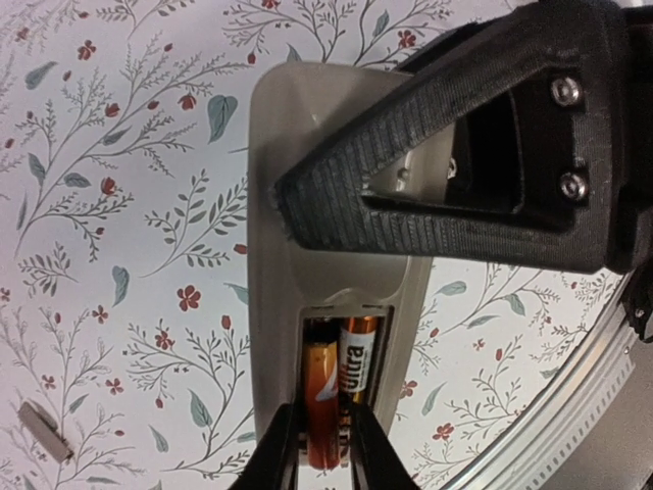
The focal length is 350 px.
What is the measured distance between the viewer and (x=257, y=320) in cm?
8.7

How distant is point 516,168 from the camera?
0.080 m

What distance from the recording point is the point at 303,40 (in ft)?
0.714

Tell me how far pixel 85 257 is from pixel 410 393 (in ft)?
0.838

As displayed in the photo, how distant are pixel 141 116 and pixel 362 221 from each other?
204 mm

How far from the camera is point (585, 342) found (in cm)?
27.4

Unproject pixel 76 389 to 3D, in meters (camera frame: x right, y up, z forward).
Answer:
(-0.187, -0.113, 0.201)

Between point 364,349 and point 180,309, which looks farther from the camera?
point 180,309

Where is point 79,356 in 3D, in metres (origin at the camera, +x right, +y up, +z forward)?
(-0.178, -0.085, 0.201)

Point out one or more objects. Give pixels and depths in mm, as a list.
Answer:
- remote (281, 204): 66 mm

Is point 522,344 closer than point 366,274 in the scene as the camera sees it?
No

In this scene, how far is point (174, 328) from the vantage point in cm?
21.3

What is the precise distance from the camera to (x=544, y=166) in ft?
0.227

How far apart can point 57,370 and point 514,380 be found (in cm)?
37.6

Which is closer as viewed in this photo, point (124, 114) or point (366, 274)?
point (366, 274)

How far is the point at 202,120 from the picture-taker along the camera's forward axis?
210mm

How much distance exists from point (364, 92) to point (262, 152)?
0.025 meters

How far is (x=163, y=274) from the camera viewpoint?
210 mm
